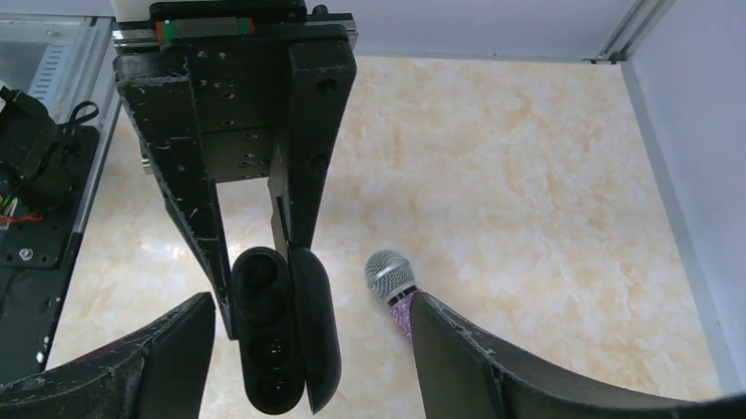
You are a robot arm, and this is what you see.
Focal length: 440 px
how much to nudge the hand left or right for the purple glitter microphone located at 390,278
right by 72 millimetres
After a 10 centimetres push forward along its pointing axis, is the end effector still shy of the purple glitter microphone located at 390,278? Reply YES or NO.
YES
